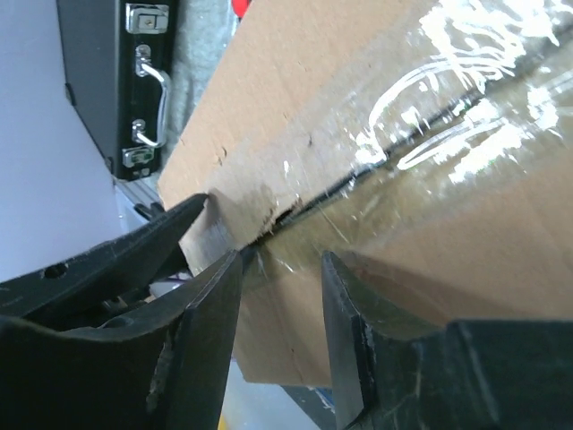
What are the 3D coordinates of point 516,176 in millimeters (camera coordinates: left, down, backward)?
(-53, -9, -82)

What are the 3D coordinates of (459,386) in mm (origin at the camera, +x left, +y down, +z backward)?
(-15, 16, -31)

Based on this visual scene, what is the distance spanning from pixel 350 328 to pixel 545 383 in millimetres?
45

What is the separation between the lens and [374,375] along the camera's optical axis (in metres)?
0.05

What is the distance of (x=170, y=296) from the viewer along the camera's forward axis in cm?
9.4

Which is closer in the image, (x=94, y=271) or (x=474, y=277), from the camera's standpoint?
(x=474, y=277)

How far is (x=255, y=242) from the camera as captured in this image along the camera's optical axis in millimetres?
185

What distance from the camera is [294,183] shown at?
147 millimetres

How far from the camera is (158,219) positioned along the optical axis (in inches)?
7.27

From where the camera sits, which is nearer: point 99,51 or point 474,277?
point 474,277

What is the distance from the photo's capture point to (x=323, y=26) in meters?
0.11

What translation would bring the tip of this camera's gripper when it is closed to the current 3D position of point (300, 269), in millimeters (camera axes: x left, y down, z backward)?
(-9, 7, -12)

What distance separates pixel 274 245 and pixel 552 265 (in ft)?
0.37

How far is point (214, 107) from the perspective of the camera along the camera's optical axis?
0.573 ft

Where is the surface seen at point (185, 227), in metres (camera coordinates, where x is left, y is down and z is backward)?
(0.062, 0.009, -0.203)

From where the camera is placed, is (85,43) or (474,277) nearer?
(474,277)

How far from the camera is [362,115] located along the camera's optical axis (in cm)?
11.1

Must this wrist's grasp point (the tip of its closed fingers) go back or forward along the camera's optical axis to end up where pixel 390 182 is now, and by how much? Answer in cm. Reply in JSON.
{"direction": "back", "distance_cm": 4.0}

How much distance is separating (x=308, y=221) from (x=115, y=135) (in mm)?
386

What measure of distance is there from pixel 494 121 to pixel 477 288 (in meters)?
0.04

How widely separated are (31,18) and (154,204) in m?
0.32

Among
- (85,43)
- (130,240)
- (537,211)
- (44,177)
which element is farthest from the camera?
(44,177)

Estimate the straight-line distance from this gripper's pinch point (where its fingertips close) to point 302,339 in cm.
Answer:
5.1

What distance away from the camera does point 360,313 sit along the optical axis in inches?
3.24

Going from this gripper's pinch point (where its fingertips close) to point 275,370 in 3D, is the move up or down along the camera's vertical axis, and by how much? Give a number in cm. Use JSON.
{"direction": "down", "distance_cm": 7.2}

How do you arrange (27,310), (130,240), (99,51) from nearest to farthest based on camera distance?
1. (27,310)
2. (130,240)
3. (99,51)

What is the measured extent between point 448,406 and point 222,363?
0.09 meters
